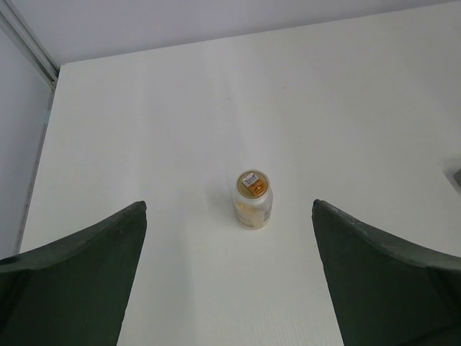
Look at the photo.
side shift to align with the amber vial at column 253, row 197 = right 2.5 cm
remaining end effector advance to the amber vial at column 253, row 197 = 10.0 cm
